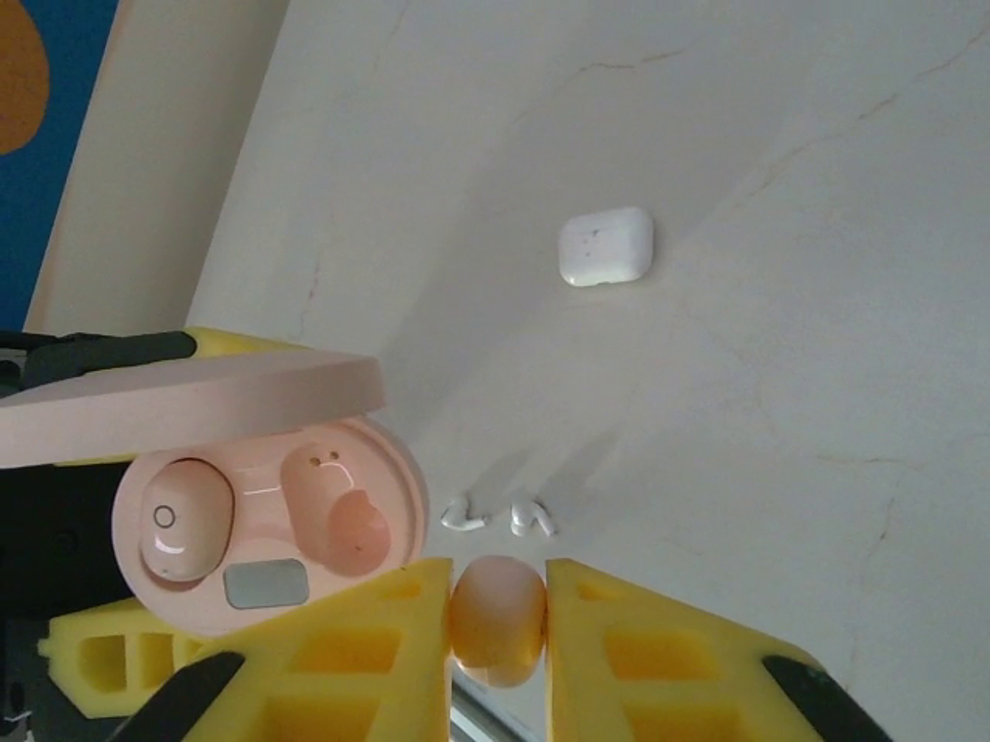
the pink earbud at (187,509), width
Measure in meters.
Roughly 0.016 meters.
